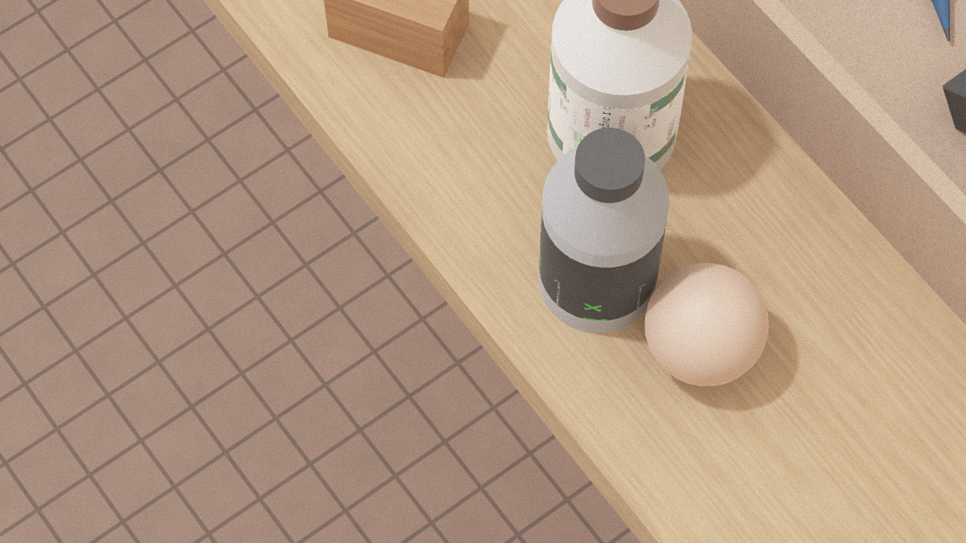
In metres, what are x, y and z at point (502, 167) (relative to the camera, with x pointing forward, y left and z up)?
(1.123, -0.010, 0.051)

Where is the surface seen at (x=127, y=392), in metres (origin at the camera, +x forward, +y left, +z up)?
(2.007, 0.310, -0.106)

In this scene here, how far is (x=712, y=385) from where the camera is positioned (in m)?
1.05

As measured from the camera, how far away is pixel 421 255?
111.3cm

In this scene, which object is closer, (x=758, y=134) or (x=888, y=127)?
(x=888, y=127)

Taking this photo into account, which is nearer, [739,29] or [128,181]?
[739,29]

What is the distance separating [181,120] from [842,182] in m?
1.11

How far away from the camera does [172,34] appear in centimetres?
215.8

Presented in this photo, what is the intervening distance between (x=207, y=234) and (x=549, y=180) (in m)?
1.09

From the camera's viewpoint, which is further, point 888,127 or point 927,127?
point 927,127

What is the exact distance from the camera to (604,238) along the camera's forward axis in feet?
3.29

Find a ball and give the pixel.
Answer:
(706, 324)

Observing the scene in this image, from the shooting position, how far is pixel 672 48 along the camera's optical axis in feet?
3.39

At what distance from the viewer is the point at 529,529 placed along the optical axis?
1955mm

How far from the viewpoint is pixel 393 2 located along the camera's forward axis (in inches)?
43.66

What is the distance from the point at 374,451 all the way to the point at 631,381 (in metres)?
0.93

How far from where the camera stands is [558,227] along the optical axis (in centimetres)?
101.0

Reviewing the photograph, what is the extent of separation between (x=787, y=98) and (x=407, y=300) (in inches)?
38.08
